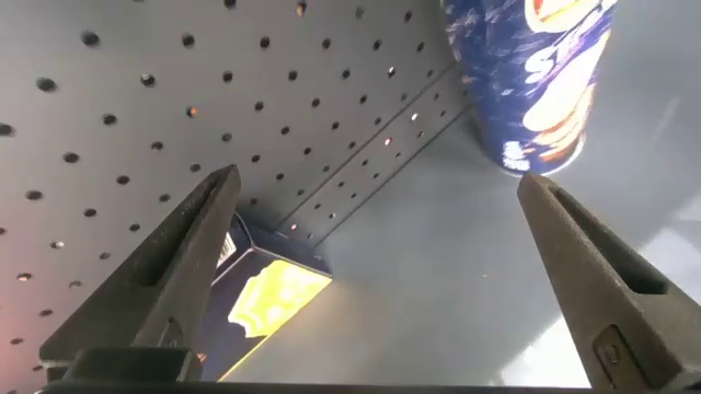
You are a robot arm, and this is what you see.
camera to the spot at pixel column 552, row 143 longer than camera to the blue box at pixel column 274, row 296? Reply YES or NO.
NO
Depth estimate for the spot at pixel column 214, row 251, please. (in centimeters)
10.4 cm or so.
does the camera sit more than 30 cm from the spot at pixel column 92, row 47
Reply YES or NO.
NO
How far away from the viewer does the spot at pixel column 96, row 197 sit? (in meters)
The depth is 0.181 m.
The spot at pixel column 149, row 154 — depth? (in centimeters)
18.2 cm from the camera.
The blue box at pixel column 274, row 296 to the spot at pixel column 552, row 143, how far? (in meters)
roughly 0.214 m
